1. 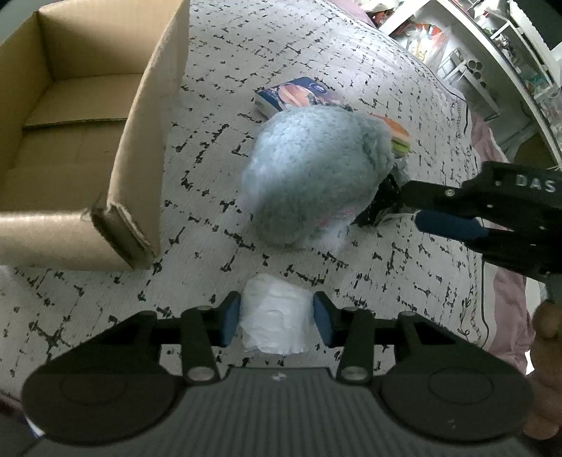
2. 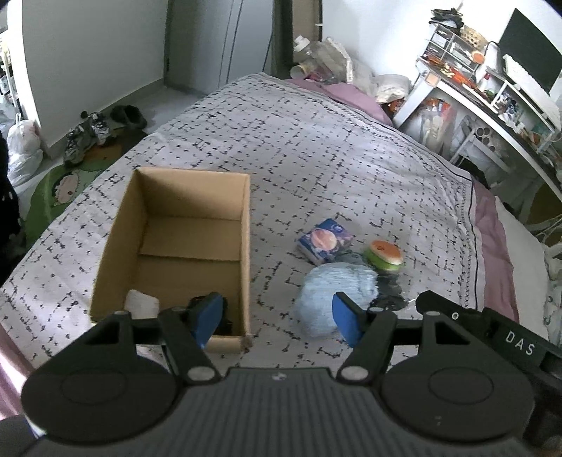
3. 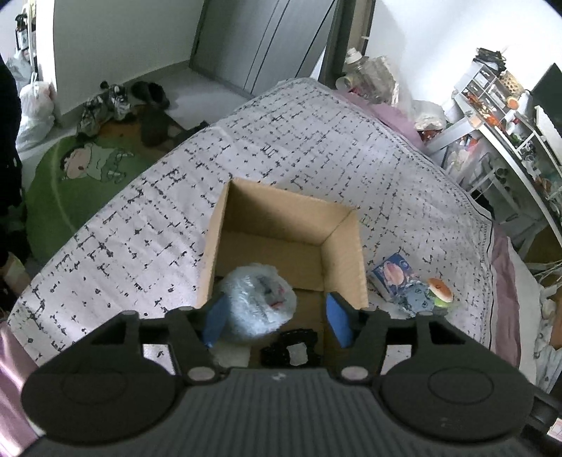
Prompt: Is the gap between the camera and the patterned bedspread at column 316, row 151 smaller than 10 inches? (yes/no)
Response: no

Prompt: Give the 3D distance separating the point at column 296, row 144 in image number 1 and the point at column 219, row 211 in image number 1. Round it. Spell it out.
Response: three inches

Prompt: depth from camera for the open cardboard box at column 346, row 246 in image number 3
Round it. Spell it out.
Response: twelve inches

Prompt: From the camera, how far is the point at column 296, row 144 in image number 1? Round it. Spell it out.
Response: five inches

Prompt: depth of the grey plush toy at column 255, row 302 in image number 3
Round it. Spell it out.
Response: nine inches

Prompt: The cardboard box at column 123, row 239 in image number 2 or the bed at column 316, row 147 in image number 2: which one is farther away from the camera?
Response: the bed

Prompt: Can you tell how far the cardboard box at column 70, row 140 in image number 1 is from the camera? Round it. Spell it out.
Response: six inches

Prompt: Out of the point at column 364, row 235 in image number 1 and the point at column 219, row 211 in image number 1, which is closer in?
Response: the point at column 219, row 211 in image number 1

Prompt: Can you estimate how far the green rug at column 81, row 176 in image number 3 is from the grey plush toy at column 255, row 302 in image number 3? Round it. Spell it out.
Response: thirty-seven inches

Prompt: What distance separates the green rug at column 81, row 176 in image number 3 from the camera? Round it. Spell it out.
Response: thirty inches

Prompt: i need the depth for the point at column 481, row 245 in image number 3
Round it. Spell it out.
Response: twenty-three inches

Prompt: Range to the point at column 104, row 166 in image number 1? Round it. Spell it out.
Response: six inches

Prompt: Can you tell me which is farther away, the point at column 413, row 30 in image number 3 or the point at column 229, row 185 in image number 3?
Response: the point at column 413, row 30 in image number 3

